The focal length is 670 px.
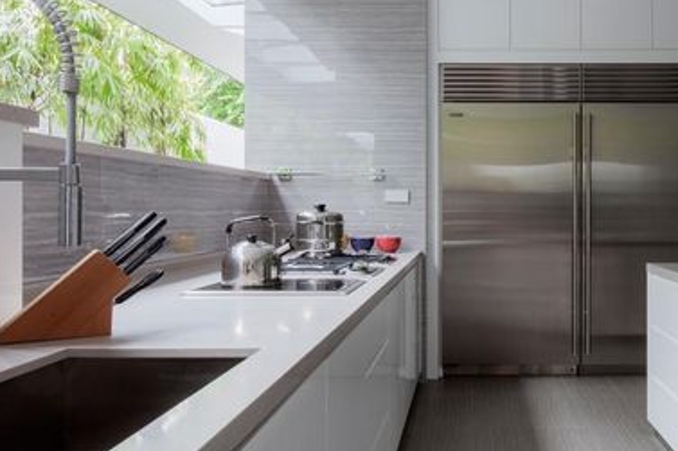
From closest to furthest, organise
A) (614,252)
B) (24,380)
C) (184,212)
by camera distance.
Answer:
(24,380), (184,212), (614,252)

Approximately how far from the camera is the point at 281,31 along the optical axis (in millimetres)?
4303

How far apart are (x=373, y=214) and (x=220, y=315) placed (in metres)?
2.72

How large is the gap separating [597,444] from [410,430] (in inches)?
34.2

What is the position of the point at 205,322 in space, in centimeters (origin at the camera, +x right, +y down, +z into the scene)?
(-27, 20, 150)

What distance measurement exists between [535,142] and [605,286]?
100cm

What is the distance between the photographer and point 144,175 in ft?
7.95

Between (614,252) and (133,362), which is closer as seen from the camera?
(133,362)

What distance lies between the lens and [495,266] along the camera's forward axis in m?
4.14

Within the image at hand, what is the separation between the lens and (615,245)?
3.99 meters

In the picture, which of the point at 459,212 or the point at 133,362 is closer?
the point at 133,362

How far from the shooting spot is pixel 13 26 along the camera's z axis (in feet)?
22.0

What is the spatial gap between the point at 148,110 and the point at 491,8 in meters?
5.69

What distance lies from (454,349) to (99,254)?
316 cm

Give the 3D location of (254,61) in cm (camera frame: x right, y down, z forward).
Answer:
(-52, -105, 433)

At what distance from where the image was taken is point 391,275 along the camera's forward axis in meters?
2.49

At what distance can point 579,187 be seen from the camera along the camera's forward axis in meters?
4.00

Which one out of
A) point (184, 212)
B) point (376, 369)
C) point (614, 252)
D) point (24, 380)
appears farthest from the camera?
point (614, 252)

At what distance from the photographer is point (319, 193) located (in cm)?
431

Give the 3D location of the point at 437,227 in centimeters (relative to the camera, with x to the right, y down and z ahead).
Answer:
(64, 1, 422)

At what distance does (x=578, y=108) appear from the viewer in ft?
13.1

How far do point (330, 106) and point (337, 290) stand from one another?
7.96ft
